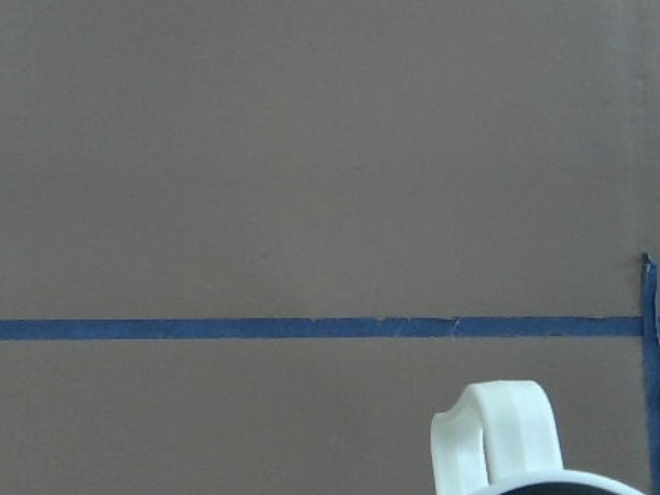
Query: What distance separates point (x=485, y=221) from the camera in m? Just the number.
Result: 0.353
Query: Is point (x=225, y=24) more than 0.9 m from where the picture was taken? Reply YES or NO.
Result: NO
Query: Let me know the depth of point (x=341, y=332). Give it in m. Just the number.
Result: 0.344
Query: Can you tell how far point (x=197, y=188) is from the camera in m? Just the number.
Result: 0.357
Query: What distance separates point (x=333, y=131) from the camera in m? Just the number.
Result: 0.361
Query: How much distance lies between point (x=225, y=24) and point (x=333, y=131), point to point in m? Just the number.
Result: 0.080
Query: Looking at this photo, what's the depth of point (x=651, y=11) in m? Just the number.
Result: 0.370
